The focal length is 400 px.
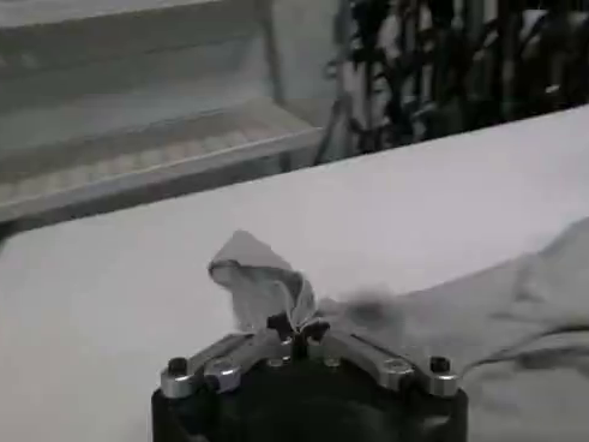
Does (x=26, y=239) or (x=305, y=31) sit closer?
(x=26, y=239)

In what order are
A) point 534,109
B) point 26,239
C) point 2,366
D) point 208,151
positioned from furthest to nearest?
point 534,109 > point 208,151 > point 26,239 > point 2,366

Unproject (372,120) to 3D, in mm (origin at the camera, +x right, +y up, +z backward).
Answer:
(240, 311, -1248)

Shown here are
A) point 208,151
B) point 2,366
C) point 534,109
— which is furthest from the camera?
point 534,109

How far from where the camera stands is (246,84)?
1318mm

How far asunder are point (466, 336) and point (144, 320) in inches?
12.08

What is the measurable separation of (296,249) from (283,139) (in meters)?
0.590

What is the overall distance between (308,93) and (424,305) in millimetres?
1099

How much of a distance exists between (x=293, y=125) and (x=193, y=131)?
29.9 cm

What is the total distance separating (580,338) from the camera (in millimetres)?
332

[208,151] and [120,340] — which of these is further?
[208,151]

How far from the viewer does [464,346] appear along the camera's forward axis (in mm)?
327

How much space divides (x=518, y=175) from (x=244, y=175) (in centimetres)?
92.4

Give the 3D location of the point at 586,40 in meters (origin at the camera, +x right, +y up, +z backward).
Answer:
(0.977, 0.607, -1.389)

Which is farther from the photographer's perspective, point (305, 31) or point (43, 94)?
point (305, 31)

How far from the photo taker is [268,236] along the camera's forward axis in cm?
51.8

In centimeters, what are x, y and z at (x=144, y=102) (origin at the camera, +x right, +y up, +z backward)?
(-47.0, 37.0, -121.5)

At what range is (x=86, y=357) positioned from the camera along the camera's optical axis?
36.4 cm

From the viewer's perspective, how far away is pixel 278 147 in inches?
40.48

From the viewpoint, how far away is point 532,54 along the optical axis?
1494 millimetres

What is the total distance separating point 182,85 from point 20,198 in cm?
60.0

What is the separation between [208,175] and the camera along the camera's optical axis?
1.319m

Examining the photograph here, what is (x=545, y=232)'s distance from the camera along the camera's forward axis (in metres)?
0.479
